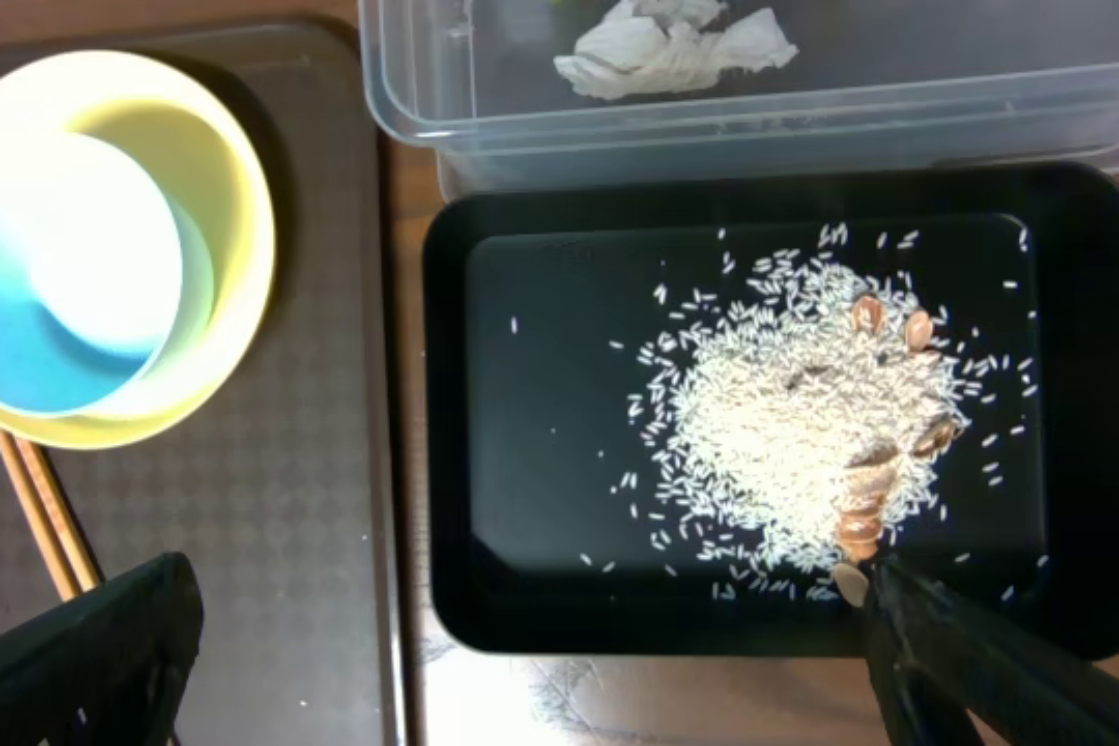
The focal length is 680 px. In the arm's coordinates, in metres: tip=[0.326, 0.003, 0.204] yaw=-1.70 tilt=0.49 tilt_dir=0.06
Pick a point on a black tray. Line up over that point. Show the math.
Black tray: pixel (543, 260)
Spot straight below the gripper: (571, 469)
Gap right in the picture ≈ -0.013 m
Gap up in the picture ≈ 0.096 m
Picture right, in the arm's axes = (cos(yaw), sin(yaw)) = (cos(-1.70), sin(-1.70)) = (-0.129, -0.992)
Picture up, in the arm's axes = (-sin(yaw), cos(yaw)) = (0.992, -0.129)
Move = gap right × picture right + gap up × picture up = -0.013 × (-0.129, -0.992) + 0.096 × (0.992, -0.129) = (0.097, 0.001) m
Goal = tip + move = (0.326, 0.003) + (0.097, 0.001) = (0.423, 0.004) m
Distance to move = √(0.097² + 0.001²) = 0.097 m
Already lined up (within 0.02 m)? 0.097 ≥ 0.02, so no
